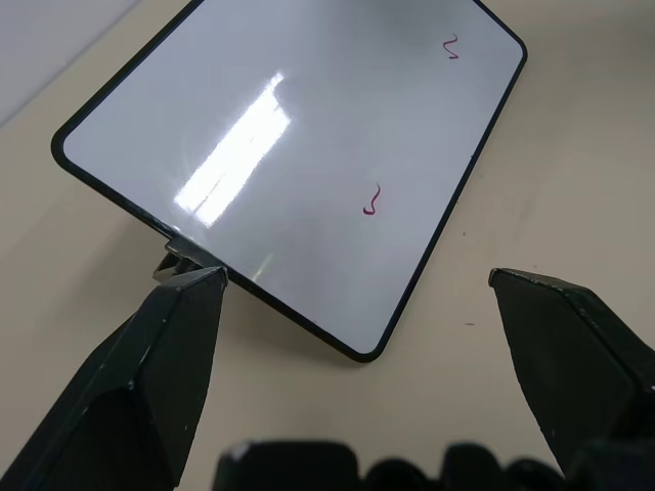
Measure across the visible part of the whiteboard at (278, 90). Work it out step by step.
Real size ≈ 19.1 cm
Endpoints: (173, 20), (451, 205)
Size in the image = √((451 - 173)² + (205 - 20)²) = 334 px
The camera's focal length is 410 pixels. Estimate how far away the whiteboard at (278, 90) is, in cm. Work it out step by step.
Distance = focal length × real size / size in the image = 410 × 19.1 / 334 = 23.4 cm
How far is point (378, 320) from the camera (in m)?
0.224
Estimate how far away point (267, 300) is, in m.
0.206
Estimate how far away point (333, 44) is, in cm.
24.8
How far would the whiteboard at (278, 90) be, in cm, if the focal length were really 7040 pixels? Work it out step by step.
Distance = focal length × real size / size in the image = 7040 × 19.1 / 334 = 402.6 cm
